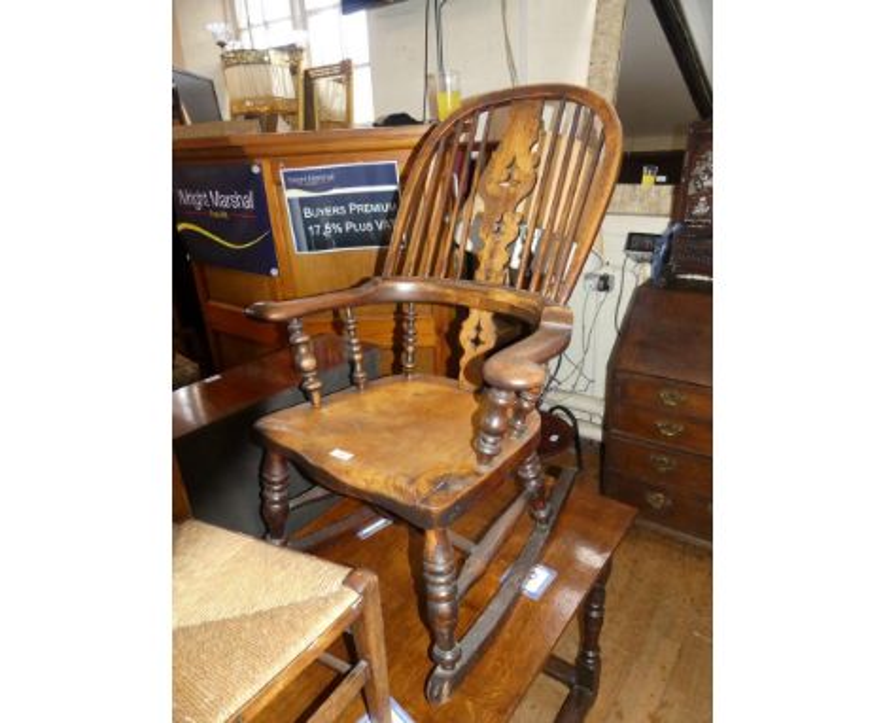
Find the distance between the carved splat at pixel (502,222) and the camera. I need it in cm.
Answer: Looks like 143.9 centimetres.
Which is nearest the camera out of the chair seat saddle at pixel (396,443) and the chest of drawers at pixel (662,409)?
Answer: That's the chair seat saddle.
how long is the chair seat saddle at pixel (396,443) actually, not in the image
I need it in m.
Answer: I'd put the chair seat saddle at pixel (396,443) at 0.513 metres.
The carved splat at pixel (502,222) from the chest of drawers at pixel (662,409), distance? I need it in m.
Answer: They're about 0.857 metres apart.
